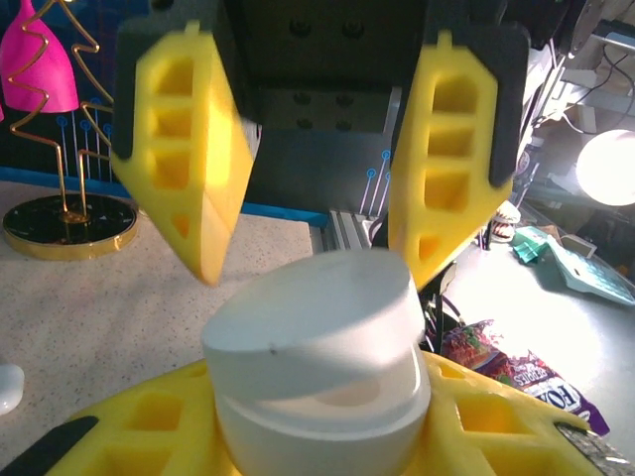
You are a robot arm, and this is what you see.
Is the lid near (308,318) nearer to the point the photo was taken from than the spot at (489,15)?
yes
For this photo, is the white charging case near (317,387) or the spot at (74,307) closer to the camera?
the white charging case near (317,387)
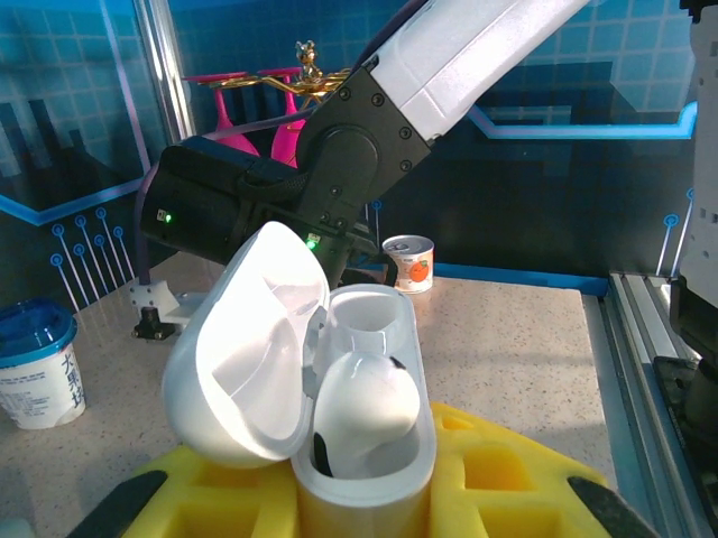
Is the spot at (370,393) nearer to the point the photo was taken from than the spot at (530,323)?
yes
For this photo, is the spot at (682,71) or the spot at (521,414) closer to the camera?
the spot at (521,414)
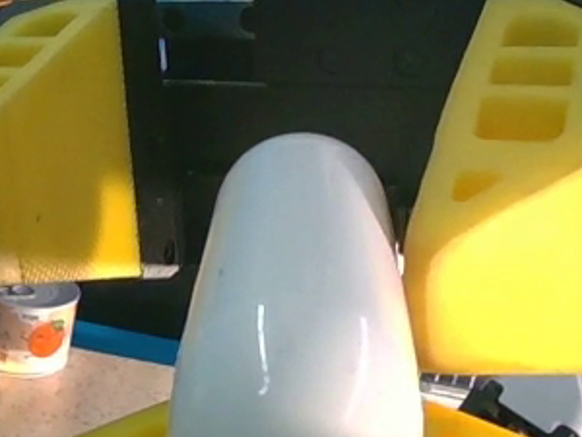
For this photo, is the white pebble-shaped charging case near (295,366) or the spot at (497,303) closer to the camera?
the white pebble-shaped charging case near (295,366)
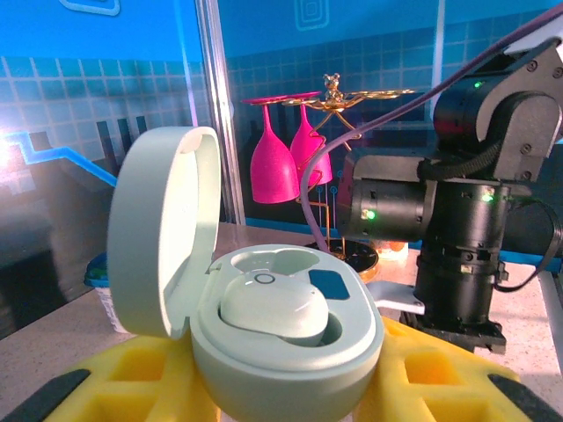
For this photo, is the spot at (88,180) or the open charging case near (283,379) closer to the camera?
the open charging case near (283,379)
